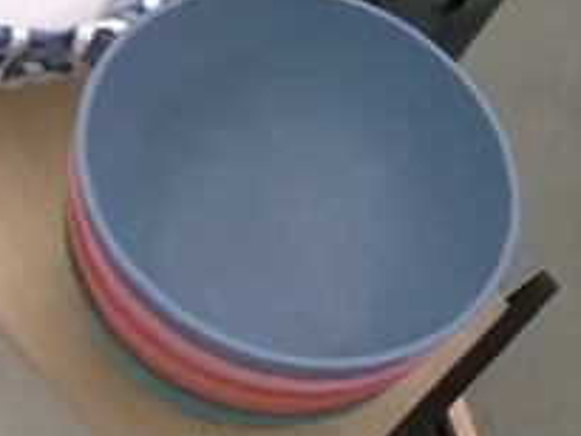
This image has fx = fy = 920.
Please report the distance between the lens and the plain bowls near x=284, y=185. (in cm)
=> roughly 35.7cm
